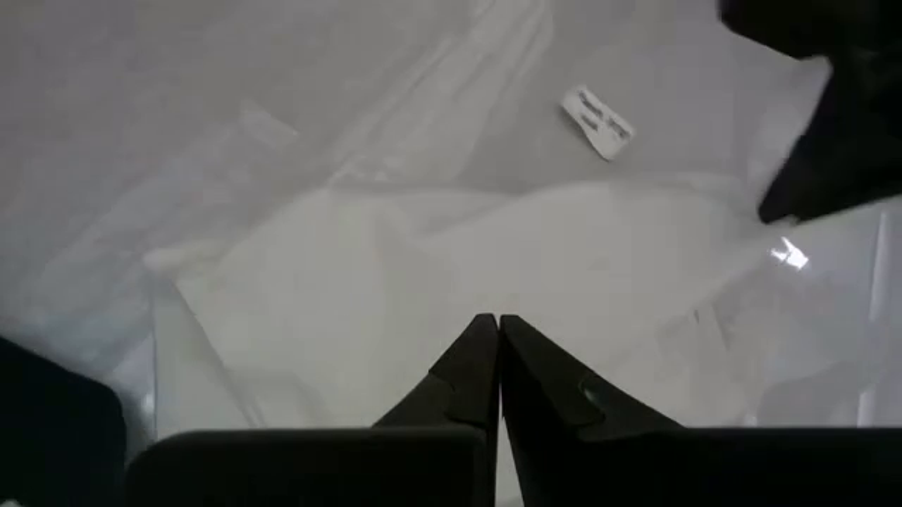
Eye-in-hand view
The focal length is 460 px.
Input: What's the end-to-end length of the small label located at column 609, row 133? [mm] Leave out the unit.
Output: 53
